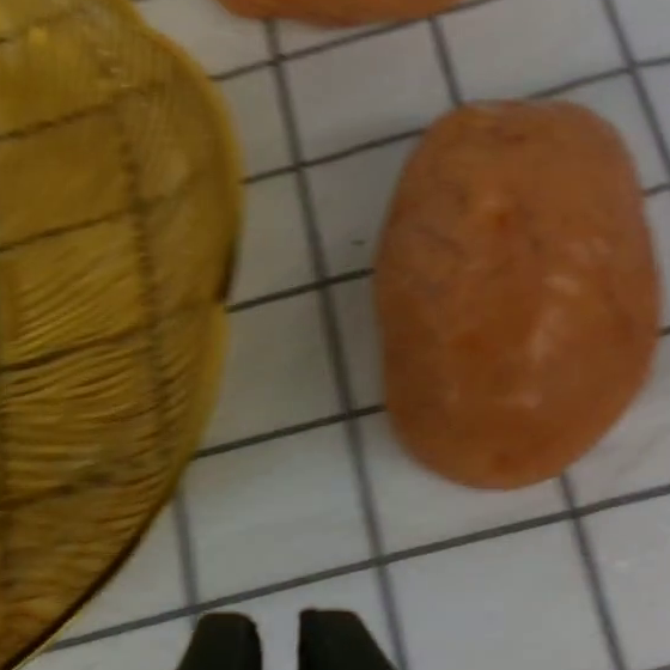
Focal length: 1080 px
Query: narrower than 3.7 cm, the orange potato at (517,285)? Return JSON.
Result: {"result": false}
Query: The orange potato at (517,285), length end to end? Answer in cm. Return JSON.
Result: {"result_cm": 9}
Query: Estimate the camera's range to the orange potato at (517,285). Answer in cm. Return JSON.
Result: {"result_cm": 23}
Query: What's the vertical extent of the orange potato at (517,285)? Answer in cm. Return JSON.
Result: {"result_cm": 6}
